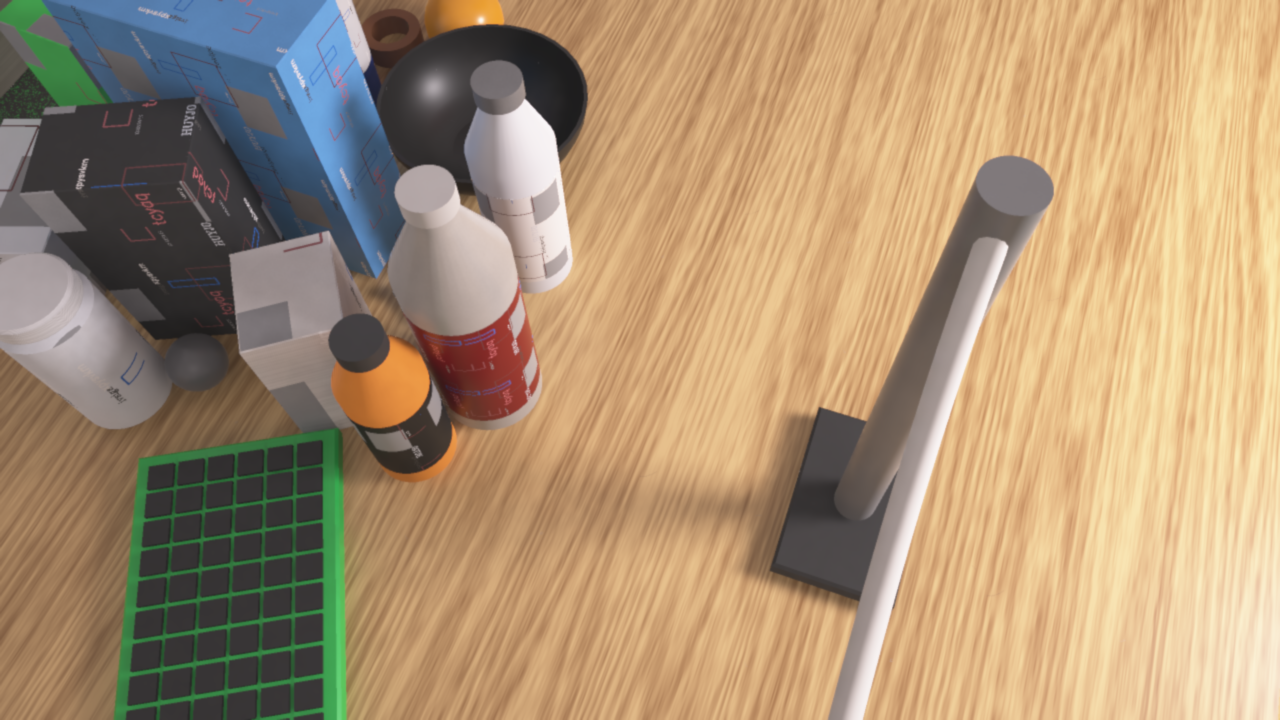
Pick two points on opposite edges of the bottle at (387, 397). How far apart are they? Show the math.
Physical size: about 5.2 cm
Endpoints: (351, 422), (427, 371)
Size in the image = sqrt((427 - 351)^2 + (422 - 371)^2) = 92 px
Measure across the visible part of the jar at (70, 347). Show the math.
Physical size: about 6.2 cm
Endpoints: (43, 382), (108, 301)
Size in the image = sqrt((108 - 43)^2 + (382 - 301)^2) = 104 px
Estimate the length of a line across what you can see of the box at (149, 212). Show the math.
Physical size: about 11.9 cm
Endpoints: (89, 269), (226, 141)
Size in the image = sqrt((226 - 89)^2 + (269 - 141)^2) = 187 px
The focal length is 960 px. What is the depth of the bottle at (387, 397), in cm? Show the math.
Distance from the camera = focal length * physical size / size in the image = 960 * 5.2 / 92 = 54.3 cm
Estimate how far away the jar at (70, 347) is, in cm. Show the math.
Distance from the camera = focal length * physical size / size in the image = 960 * 6.2 / 104 = 57.2 cm
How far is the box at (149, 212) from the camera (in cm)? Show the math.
Distance from the camera = focal length * physical size / size in the image = 960 * 11.9 / 187 = 61.1 cm
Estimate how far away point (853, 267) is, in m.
0.702
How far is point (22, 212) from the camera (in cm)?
64.9
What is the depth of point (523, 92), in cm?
55.5
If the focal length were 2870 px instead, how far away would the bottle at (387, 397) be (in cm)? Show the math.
Distance from the camera = focal length * physical size / size in the image = 2870 * 5.2 / 92 = 162.2 cm
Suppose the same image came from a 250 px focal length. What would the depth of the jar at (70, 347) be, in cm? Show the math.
Distance from the camera = focal length * physical size / size in the image = 250 * 6.2 / 104 = 14.9 cm
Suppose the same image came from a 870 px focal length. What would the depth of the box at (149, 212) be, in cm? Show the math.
Distance from the camera = focal length * physical size / size in the image = 870 * 11.9 / 187 = 55.4 cm
